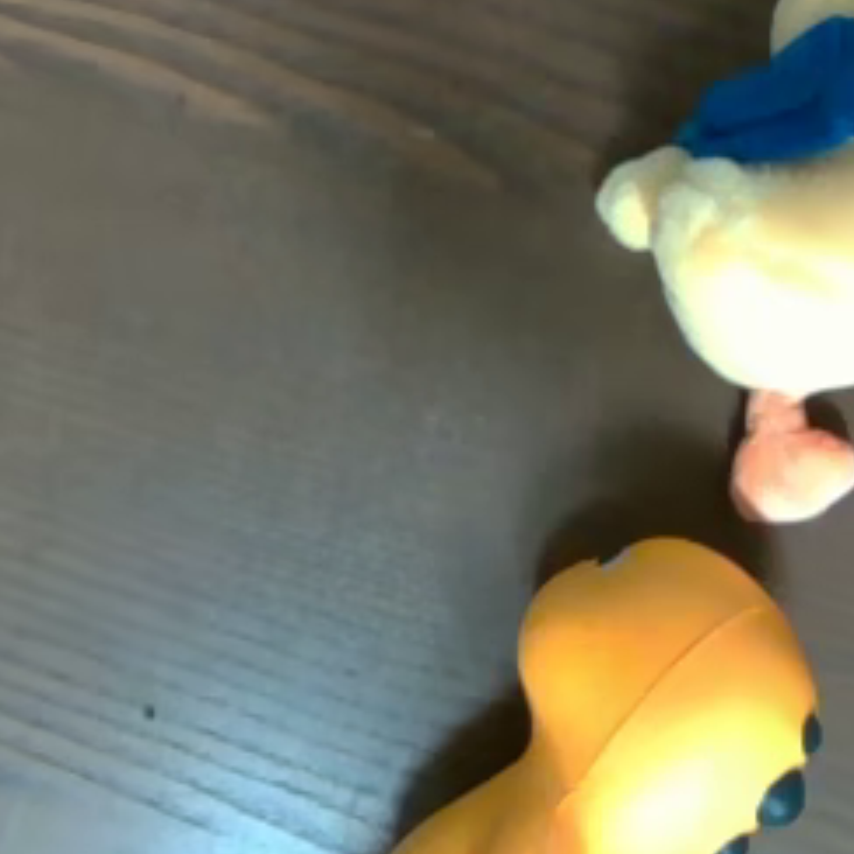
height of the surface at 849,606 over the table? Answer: It's 0.0 centimetres up.
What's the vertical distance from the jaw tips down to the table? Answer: The drop is 20.1 centimetres.
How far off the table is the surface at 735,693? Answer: It's 6.5 centimetres up.
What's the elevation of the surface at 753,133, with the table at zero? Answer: Its height is 5.0 centimetres.
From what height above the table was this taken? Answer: The camera is at 29.8 centimetres.
